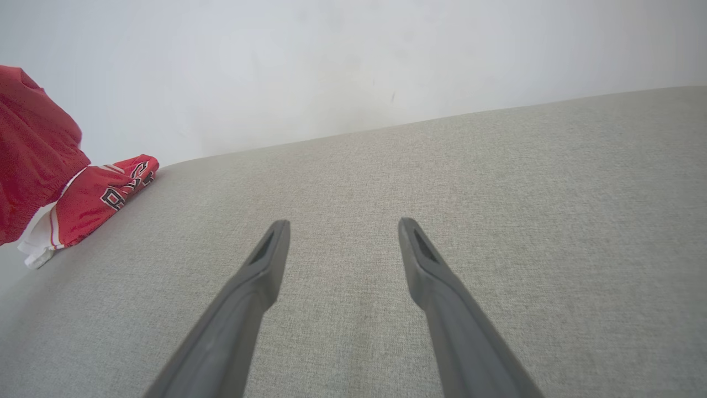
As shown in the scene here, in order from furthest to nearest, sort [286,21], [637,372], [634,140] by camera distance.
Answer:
[286,21], [634,140], [637,372]

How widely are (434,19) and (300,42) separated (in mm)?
263

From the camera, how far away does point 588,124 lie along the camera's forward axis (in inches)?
11.70

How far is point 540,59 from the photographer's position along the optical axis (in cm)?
47.3

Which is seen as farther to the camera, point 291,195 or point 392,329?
point 291,195

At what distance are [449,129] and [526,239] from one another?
0.700ft

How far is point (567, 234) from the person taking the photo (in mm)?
198

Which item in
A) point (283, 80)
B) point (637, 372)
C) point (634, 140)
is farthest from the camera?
point (283, 80)

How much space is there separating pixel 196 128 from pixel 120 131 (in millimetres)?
301

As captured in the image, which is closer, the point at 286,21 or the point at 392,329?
the point at 392,329

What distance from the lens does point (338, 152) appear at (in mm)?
394

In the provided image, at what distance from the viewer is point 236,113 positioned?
0.680 metres

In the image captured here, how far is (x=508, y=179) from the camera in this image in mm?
256

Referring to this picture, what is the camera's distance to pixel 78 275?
34.5 cm

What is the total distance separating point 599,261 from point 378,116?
51.6cm

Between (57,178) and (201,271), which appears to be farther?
(57,178)

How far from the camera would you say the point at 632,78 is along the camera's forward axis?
45.5 centimetres

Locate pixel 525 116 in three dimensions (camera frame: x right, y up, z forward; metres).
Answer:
(0.217, 0.129, 0.342)

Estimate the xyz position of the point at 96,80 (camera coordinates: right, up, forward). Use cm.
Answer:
(-71.6, 37.6, 70.5)

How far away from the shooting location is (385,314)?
19.3 centimetres

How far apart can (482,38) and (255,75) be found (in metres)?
0.475

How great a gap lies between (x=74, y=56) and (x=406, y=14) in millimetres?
862

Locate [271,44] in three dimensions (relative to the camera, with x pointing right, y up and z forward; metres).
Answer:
(-0.178, 0.363, 0.559)
